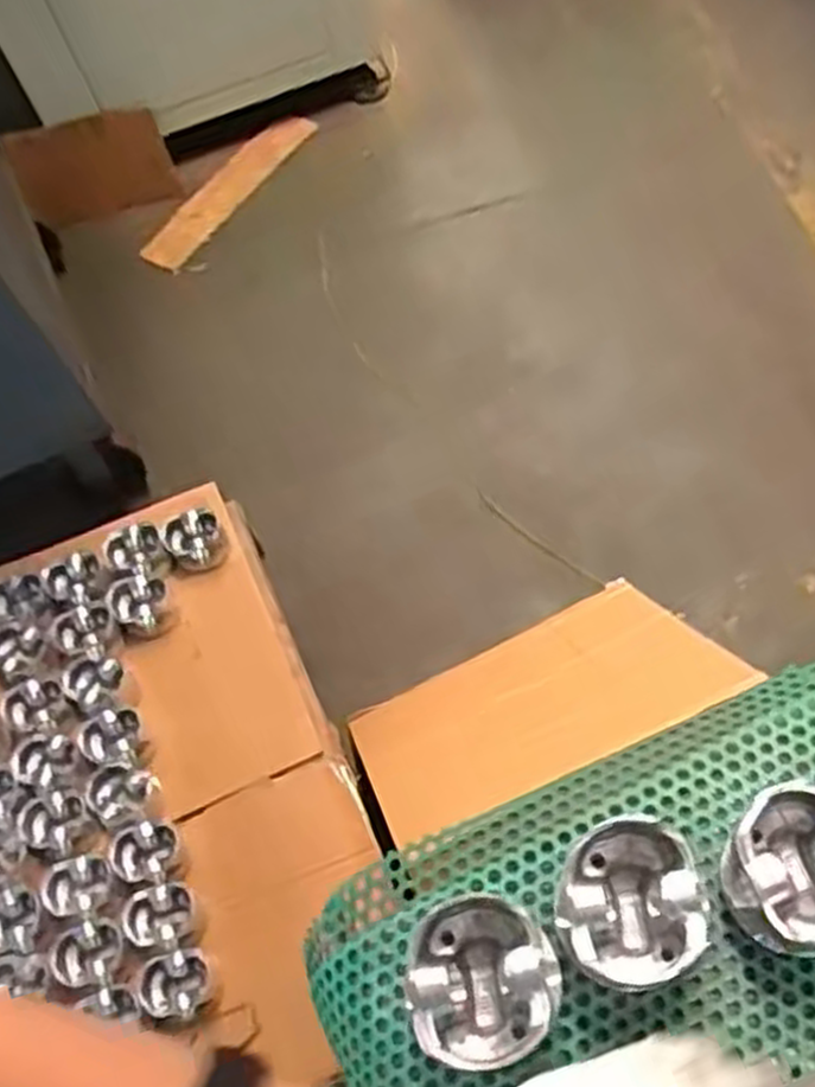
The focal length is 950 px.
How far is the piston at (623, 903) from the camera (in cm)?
52.7
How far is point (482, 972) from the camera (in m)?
0.490
